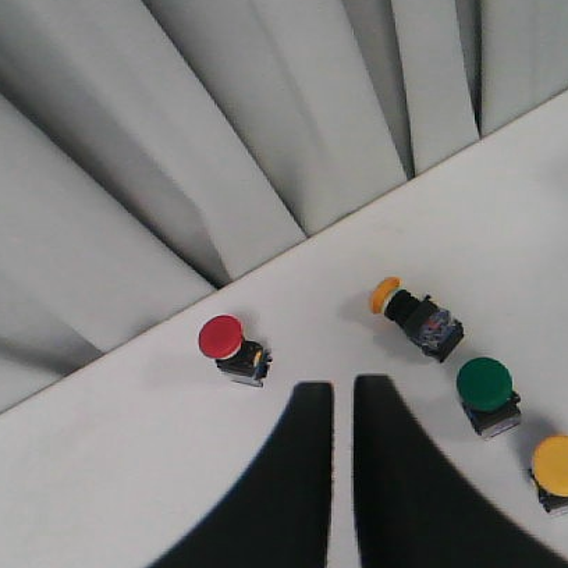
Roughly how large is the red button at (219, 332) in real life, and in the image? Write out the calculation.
True span ≈ 3.6 cm
Opposite edges: (219, 315), (219, 358)
Span in pixels = 358 − 315 = 43 px
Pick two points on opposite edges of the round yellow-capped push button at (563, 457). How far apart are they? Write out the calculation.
True span ≈ 3.8 cm
Opposite edges: (563, 435), (563, 496)
Span in pixels = 496 − 435 = 61 px
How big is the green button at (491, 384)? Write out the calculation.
True span ≈ 3.8 cm
Opposite edges: (457, 384), (511, 384)
Span in pixels = 511 − 457 = 54 px
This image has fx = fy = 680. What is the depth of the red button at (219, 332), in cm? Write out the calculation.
Distance from the camera = focal length × true span ÷ span in pixels = 680 × 3.6 ÷ 43 = 56.9 cm
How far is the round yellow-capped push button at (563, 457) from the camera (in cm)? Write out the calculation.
Distance from the camera = focal length × true span ÷ span in pixels = 680 × 3.8 ÷ 61 = 42.4 cm
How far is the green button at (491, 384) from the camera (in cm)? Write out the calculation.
Distance from the camera = focal length × true span ÷ span in pixels = 680 × 3.8 ÷ 54 = 47.9 cm
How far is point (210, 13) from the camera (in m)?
0.461
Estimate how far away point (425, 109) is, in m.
0.612
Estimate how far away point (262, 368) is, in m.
0.607
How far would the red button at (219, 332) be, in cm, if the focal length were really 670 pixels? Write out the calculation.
Distance from the camera = focal length × true span ÷ span in pixels = 670 × 3.6 ÷ 43 = 56.1 cm
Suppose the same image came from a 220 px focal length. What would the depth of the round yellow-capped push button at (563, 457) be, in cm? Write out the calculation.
Distance from the camera = focal length × true span ÷ span in pixels = 220 × 3.8 ÷ 61 = 13.7 cm
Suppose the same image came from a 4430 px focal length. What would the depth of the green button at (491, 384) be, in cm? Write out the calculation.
Distance from the camera = focal length × true span ÷ span in pixels = 4430 × 3.8 ÷ 54 = 311.7 cm
